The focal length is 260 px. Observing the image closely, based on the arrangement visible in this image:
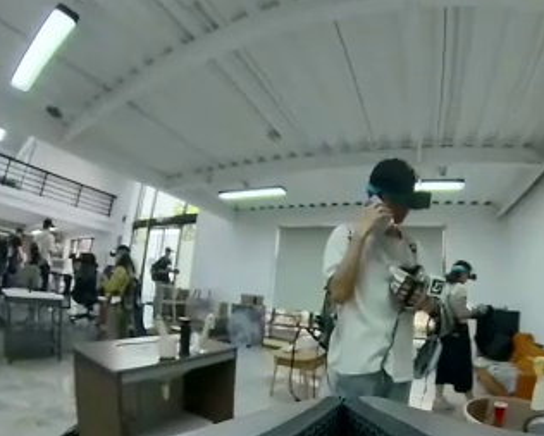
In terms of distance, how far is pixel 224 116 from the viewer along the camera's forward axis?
9.111ft

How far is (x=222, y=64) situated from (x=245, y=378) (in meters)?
3.117

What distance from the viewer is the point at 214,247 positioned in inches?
201.82

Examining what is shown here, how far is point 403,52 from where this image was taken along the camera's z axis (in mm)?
1629

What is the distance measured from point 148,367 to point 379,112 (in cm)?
256.8

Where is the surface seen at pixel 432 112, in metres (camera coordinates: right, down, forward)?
(1.404, -1.033, 2.078)

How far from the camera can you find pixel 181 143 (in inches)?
132.86

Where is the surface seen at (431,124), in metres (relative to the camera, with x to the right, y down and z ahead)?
(1.485, -0.977, 2.229)

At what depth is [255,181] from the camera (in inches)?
162.89

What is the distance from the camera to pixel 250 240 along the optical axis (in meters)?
4.992

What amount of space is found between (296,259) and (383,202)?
3941 mm

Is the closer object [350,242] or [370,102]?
[350,242]

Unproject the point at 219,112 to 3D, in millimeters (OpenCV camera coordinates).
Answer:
(-555, -1079, 2732)

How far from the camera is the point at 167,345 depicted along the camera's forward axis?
42.50 inches

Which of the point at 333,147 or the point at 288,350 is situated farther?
the point at 333,147

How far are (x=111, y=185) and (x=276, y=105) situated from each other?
4.052m

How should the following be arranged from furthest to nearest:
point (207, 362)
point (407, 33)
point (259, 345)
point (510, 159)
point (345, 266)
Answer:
point (259, 345) → point (510, 159) → point (407, 33) → point (207, 362) → point (345, 266)

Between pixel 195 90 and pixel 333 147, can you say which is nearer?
pixel 195 90

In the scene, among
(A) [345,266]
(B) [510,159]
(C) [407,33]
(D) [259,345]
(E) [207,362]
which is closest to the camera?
(A) [345,266]

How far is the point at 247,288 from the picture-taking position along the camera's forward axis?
4.775 meters

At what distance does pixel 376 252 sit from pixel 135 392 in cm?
140.0

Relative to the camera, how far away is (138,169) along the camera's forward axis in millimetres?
3865

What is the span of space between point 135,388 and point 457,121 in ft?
10.536
